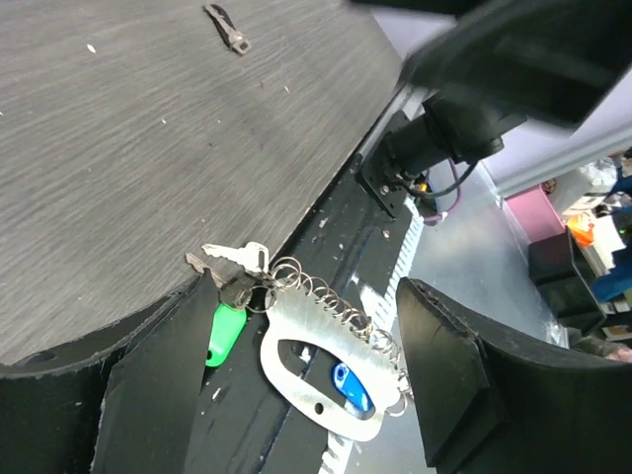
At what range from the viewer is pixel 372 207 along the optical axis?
1.400 feet

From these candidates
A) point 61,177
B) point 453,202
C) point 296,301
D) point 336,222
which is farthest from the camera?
point 453,202

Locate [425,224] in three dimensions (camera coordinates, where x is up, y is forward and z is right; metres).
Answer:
(0.019, 0.504, 0.141)

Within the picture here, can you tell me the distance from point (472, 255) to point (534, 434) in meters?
0.552

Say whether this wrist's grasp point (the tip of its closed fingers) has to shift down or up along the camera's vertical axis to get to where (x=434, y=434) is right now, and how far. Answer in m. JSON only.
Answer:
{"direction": "down", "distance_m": 0.036}

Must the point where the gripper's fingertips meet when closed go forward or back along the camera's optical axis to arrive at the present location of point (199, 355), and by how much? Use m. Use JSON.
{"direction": "back", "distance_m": 0.022}

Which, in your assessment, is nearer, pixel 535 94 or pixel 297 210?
pixel 535 94

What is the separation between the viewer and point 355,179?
425 mm

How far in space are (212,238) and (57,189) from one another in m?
0.096

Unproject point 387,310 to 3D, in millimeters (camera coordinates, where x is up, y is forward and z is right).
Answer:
(-70, 380, 69)

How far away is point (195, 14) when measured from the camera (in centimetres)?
33.7

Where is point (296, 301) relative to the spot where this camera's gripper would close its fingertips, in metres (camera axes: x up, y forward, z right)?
(-0.029, 0.144, -0.012)

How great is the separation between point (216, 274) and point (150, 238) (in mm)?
49

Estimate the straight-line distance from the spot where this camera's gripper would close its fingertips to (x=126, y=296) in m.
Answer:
0.124

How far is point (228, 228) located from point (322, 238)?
0.321ft

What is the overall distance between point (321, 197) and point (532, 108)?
0.794 feet

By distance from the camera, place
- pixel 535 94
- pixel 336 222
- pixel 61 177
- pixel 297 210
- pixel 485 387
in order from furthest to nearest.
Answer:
pixel 336 222 > pixel 297 210 > pixel 61 177 > pixel 535 94 > pixel 485 387

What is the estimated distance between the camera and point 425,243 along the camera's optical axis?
1.598 ft

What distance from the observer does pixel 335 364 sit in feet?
0.993

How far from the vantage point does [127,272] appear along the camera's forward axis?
22.2cm

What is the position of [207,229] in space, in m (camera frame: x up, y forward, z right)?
(0.007, 0.270, -0.076)

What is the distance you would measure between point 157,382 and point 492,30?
0.154 m

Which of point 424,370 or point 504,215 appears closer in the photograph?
point 424,370

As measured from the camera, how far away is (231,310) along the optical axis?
0.258 m

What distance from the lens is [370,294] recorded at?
0.370 metres

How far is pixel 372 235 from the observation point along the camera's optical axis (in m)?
0.408

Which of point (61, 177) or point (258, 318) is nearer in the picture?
point (61, 177)
